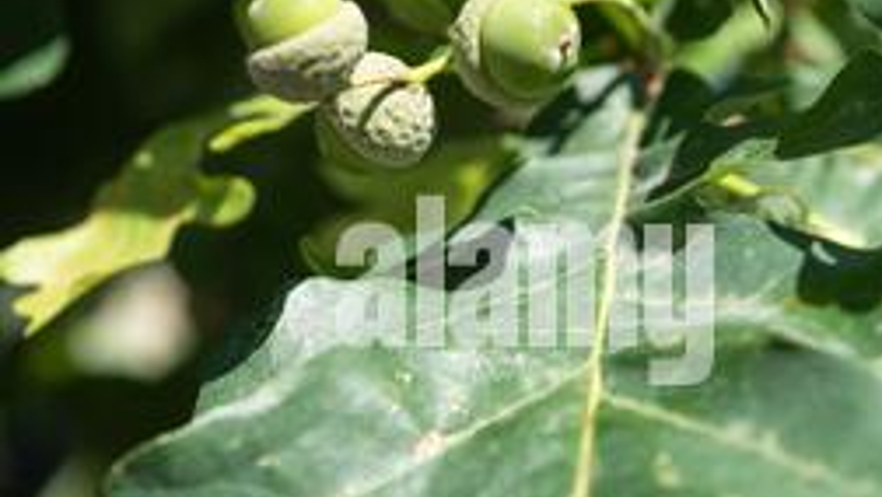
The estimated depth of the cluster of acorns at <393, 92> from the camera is 52cm.
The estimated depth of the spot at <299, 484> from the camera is 49cm.
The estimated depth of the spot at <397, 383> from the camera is 50cm.
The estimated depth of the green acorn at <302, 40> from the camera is 51cm.
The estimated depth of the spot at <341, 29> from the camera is 51cm.
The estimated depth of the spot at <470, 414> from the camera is 50cm.
